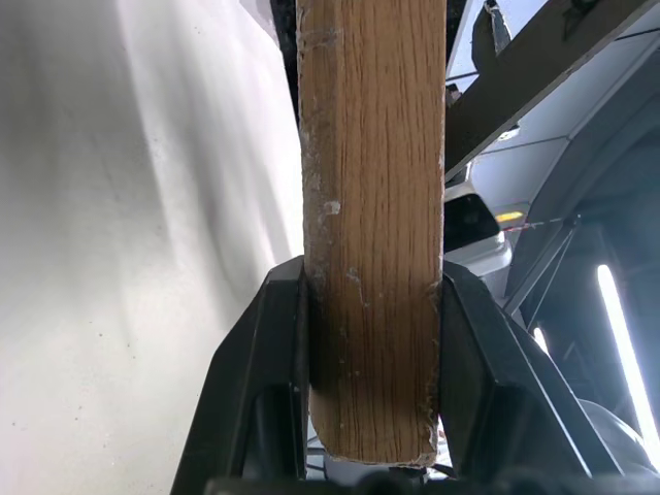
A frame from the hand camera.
<question>What's the depth of the spot at (x=250, y=23) in this frame in centimeters?</question>
<answer>45.0 cm</answer>
<question>What's the depth of the spot at (x=93, y=44) in this frame in centimeters?</question>
<answer>19.0 cm</answer>
<question>What's the depth of the spot at (x=225, y=116) in this frame in centimeters?</question>
<answer>33.9 cm</answer>
<question>What's the depth of the spot at (x=157, y=196) in this frame in centimeters?</question>
<answer>22.1 cm</answer>
<question>What's the depth of the spot at (x=343, y=243) in this frame in centimeters?</question>
<answer>7.5 cm</answer>
<question>What's the depth of the spot at (x=56, y=93) in this frame in centimeters?</question>
<answer>16.4 cm</answer>
<question>Guess how far the spot at (x=17, y=127) is from the lens. Answer in centimeters.</question>
<answer>14.3 cm</answer>
